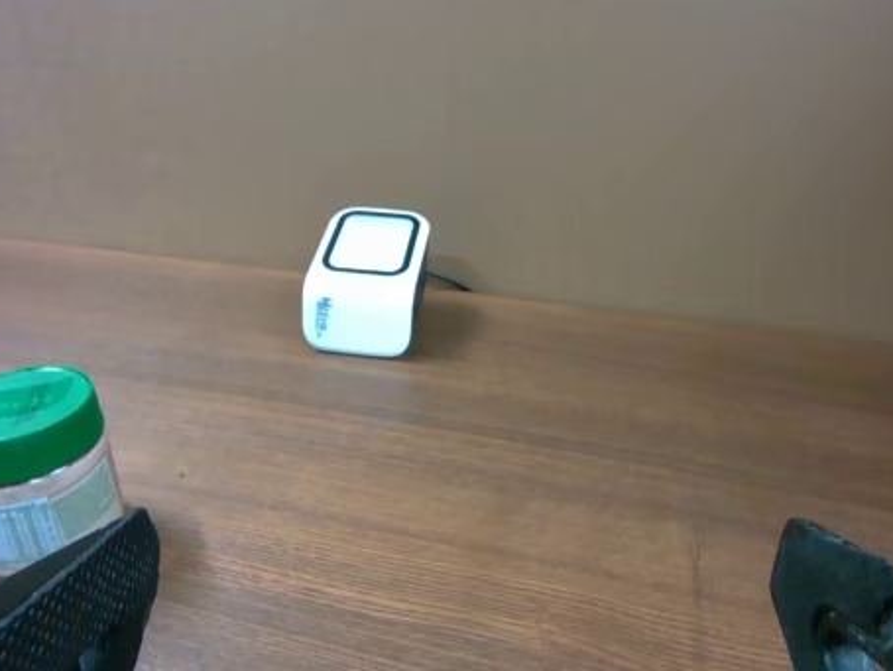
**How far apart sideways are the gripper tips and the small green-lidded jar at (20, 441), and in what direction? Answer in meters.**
0.188 meters left.

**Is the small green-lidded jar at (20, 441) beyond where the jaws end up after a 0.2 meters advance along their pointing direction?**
No.

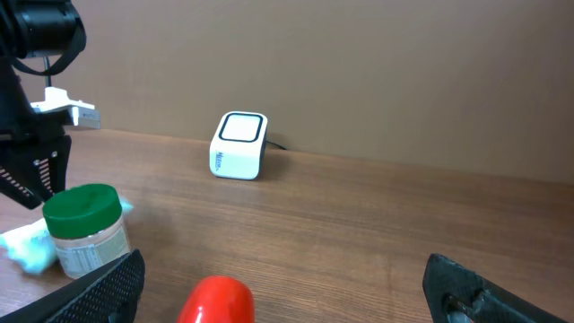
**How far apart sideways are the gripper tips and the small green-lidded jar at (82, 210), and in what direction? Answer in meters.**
0.192 meters left.

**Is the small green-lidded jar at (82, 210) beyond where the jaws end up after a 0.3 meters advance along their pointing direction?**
No.

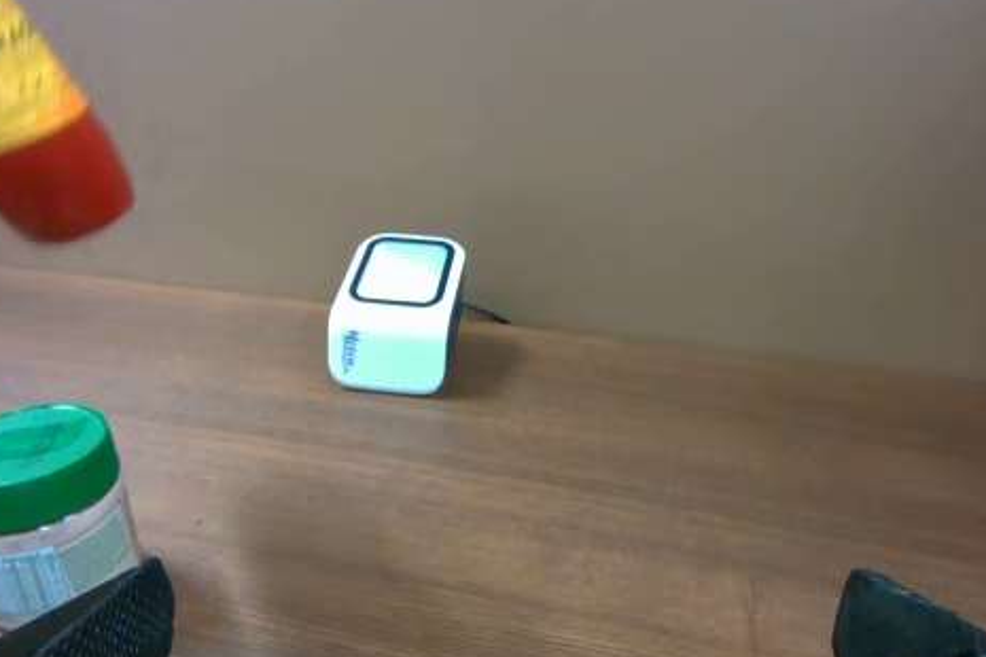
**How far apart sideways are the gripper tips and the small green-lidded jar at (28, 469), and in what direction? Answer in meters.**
0.191 meters left.

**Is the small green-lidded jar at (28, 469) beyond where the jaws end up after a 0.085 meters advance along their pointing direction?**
Yes.

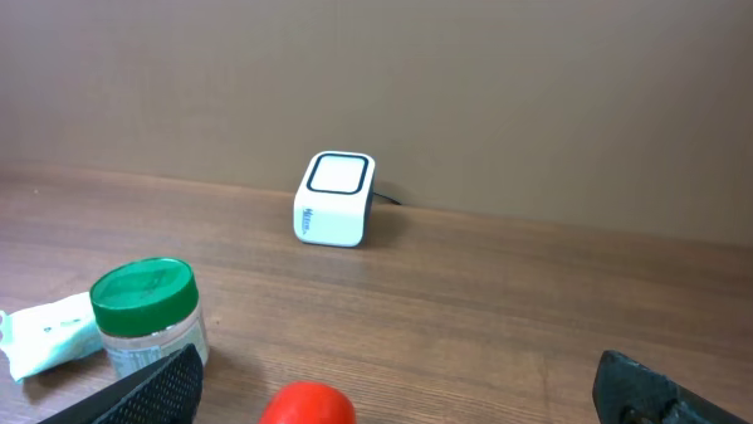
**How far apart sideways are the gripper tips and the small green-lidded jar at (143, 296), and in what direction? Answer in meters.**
0.174 meters left.

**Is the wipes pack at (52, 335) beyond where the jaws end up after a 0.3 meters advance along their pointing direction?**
No.

